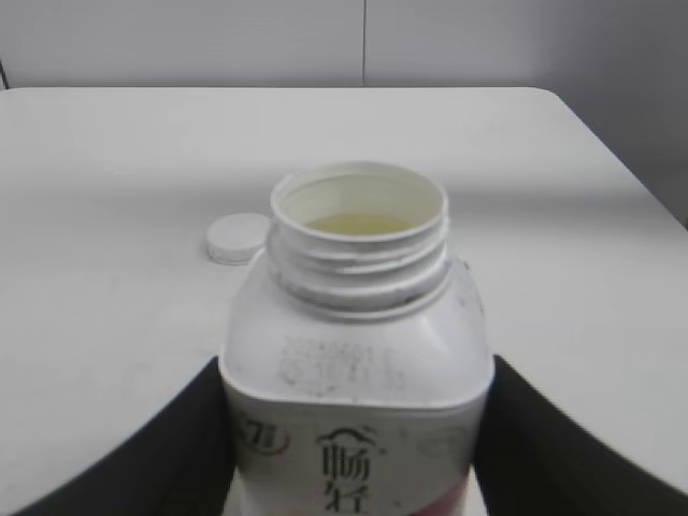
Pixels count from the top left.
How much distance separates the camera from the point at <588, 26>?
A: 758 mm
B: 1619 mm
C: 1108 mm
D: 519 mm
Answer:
D
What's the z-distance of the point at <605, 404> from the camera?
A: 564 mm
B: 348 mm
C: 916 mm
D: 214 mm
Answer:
D
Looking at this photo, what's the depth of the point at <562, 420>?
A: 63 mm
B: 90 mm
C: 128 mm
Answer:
B
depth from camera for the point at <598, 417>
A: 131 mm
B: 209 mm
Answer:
B
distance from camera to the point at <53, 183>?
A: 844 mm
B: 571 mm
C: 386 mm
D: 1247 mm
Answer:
C
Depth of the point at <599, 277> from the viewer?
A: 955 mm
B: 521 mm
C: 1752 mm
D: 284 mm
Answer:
D
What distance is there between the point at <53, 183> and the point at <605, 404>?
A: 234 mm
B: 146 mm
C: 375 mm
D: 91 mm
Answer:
C
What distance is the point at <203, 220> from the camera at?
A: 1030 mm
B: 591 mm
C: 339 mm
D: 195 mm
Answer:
C
